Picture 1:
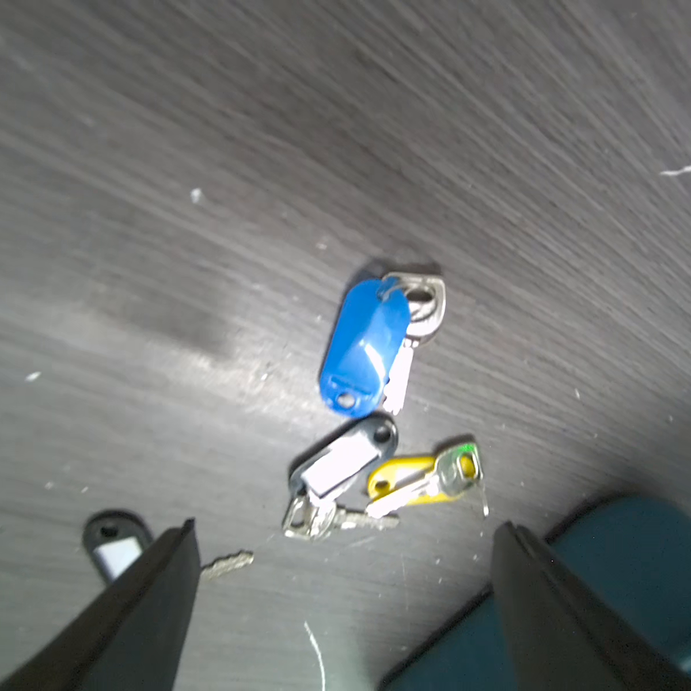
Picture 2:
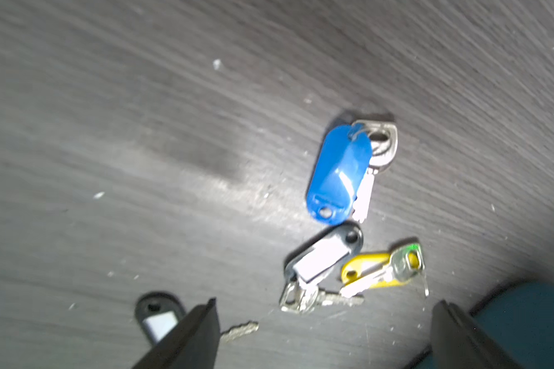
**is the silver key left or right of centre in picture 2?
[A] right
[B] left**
[A] right

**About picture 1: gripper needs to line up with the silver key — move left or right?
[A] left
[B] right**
[B] right

